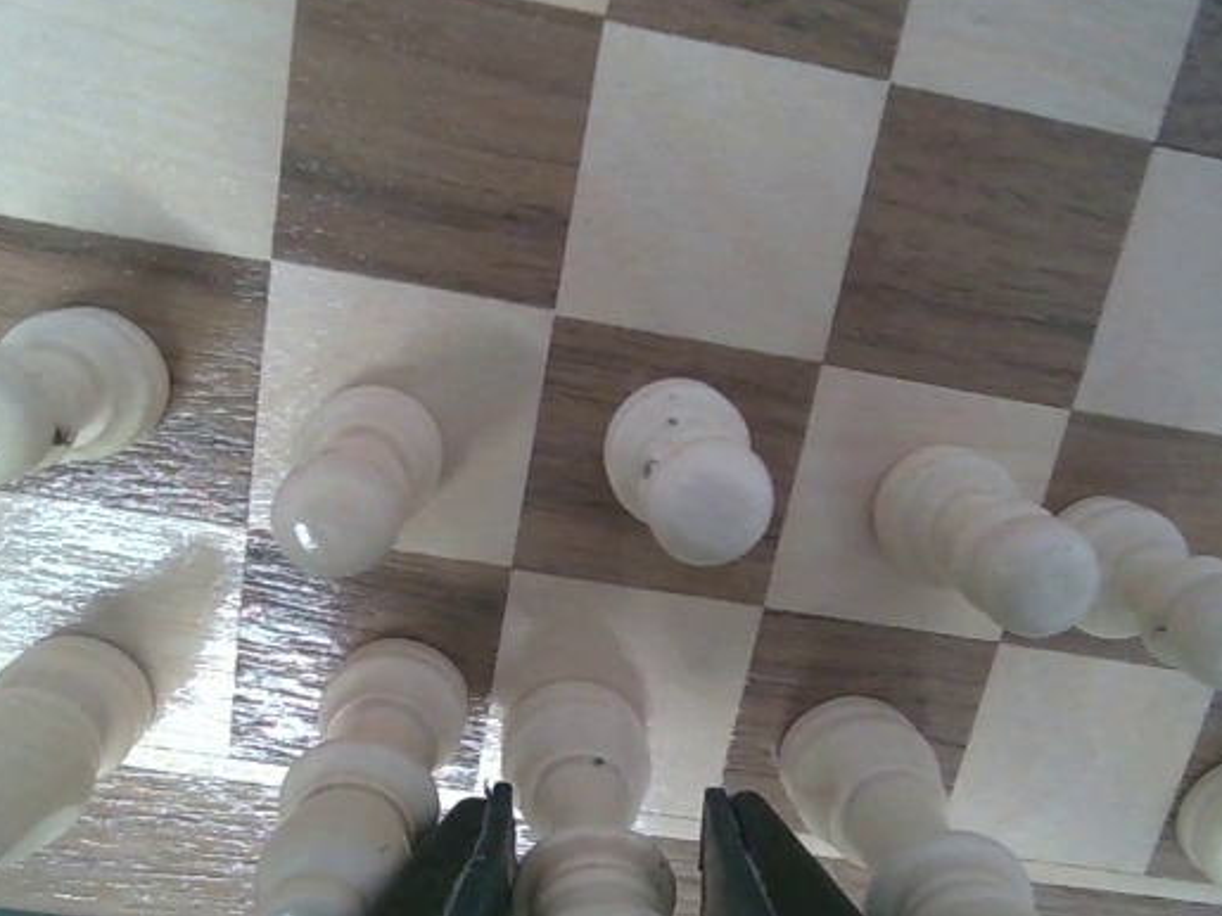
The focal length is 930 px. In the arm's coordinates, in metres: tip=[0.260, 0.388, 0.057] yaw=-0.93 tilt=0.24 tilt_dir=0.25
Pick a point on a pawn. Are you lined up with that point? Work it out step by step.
Pawn: at (74, 385)
Spot straight below the gripper: (610, 843)
Error right in the image ≈ -0.049 m
Error up in the image ≈ 0.048 m
Image right, in the arm's axes = (cos(yaw), sin(yaw)) = (cos(-0.93), sin(-0.93)) = (0.598, -0.802)
Image up, in the arm's axes = (-sin(yaw), cos(yaw)) = (0.802, 0.598)
Move = error right × image right + error up × image up = -0.049 × (0.598, -0.802) + 0.048 × (0.802, 0.598) = (0.009, 0.068) m
New position = tip + move = (0.260, 0.388) + (0.009, 0.068) = (0.269, 0.456) m
Distance to move = √(0.009² + 0.068²) = 0.069 m
Lined up (within 0.02 m)? 0.069 ≥ 0.02, so no
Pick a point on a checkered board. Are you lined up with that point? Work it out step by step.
Checkered board: at (1012, 202)
Spot straight below the gripper: (610, 843)
Error right in the image ≈ 0.046 m
Error up in the image ≈ 0.064 m
Image right, in the arm's axes = (cos(yaw), sin(yaw)) = (cos(-0.93), sin(-0.93)) = (0.598, -0.802)
Image up, in the arm's axes = (-sin(yaw), cos(yaw)) = (0.802, 0.598)
Move = error right × image right + error up × image up = 0.046 × (0.598, -0.802) + 0.064 × (0.802, 0.598) = (0.079, 0.001) m
New position = tip + move = (0.260, 0.388) + (0.079, 0.001) = (0.339, 0.389) m
Distance to move = √(0.079² + 0.001²) = 0.079 m
Lined up (within 0.02 m)? 0.079 ≥ 0.02, so no
